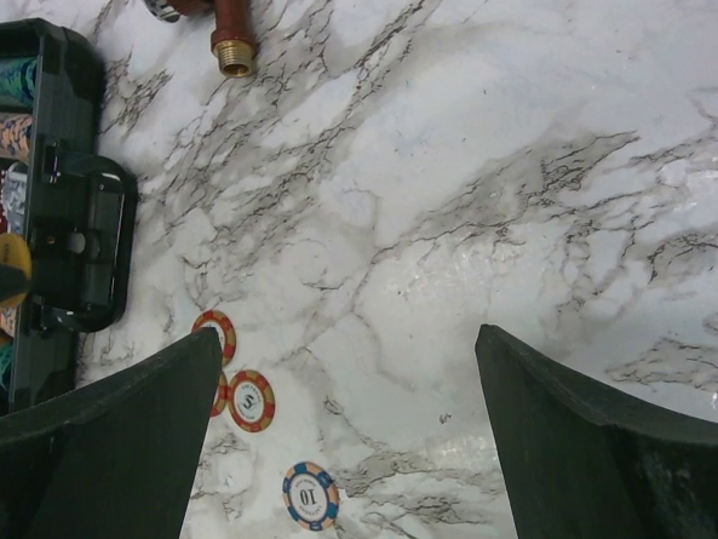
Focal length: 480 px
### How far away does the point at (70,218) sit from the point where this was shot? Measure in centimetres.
Maybe 38.4 cm.

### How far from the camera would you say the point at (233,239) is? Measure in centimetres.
Its depth is about 31.6 cm.

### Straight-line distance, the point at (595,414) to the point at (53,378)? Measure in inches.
The distance is about 17.5 in.

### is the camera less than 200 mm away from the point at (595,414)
yes

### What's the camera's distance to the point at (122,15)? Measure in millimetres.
380 mm from the camera.

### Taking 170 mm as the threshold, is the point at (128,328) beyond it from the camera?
yes

